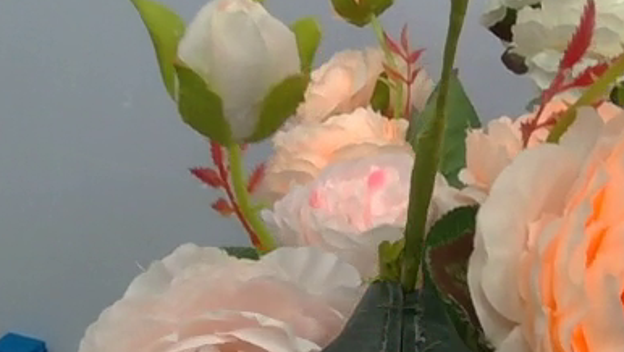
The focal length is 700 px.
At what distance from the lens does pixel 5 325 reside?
72.4 cm

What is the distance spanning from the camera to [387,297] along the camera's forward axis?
0.134m

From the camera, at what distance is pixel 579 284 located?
0.115 meters

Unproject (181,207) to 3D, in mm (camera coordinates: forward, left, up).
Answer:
(618, 108, -28)

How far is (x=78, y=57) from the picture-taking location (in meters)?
0.598

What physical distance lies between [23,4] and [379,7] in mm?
385

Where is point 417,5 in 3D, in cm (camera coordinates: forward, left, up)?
(50.1, -7.7, 12.1)

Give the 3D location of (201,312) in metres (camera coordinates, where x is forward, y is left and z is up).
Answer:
(0.142, 0.021, -0.027)

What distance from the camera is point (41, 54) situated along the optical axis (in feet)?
1.992

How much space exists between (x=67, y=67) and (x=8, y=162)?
113 millimetres

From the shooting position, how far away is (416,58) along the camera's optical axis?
317 mm

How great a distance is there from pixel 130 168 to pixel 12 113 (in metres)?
0.110

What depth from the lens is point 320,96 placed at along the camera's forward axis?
320 mm

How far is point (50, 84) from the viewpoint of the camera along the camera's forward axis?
0.614 metres

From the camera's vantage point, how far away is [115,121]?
23.95 inches

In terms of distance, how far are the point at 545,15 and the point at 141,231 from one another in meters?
0.452
